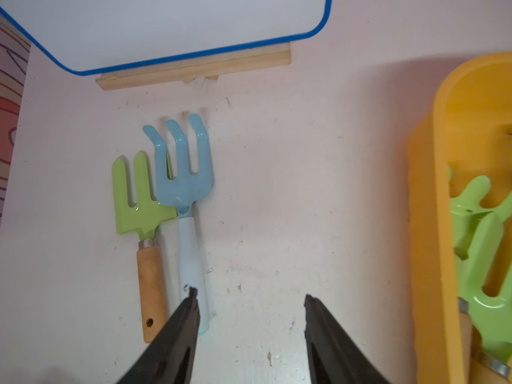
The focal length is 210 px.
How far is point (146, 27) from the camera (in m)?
0.206
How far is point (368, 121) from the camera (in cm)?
23.0
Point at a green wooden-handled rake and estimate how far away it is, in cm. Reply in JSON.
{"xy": [140, 205], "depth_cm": 24.3}
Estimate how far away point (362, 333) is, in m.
0.189
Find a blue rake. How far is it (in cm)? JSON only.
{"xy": [184, 187], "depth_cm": 24.0}
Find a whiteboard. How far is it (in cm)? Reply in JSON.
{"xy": [156, 26], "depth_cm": 20.5}
